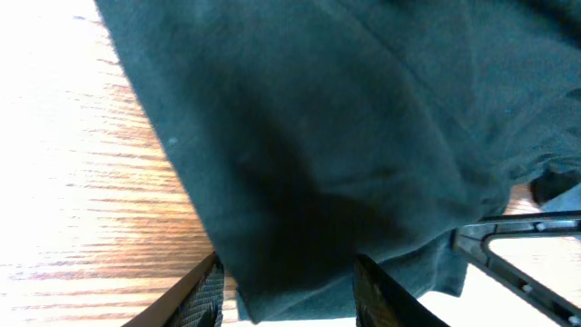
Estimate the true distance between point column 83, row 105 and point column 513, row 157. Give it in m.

0.163

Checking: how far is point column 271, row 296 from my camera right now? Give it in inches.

4.1

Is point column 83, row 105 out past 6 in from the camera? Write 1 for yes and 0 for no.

0

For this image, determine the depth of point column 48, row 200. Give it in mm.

71

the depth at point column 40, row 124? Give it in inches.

2.5

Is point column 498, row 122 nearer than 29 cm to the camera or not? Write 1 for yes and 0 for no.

1

